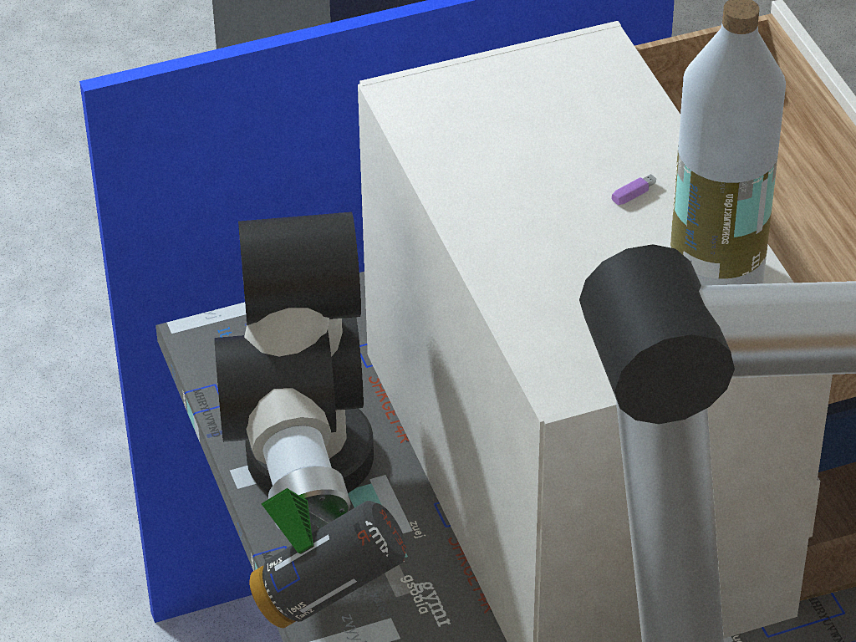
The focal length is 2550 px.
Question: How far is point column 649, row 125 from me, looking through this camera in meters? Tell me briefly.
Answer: 2.51 m, roughly.

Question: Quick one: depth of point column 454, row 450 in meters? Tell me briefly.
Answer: Approximately 2.56 m.

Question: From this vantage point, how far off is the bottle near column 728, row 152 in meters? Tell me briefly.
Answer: About 2.19 m.

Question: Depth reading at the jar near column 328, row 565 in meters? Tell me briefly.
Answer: It's about 2.36 m away.

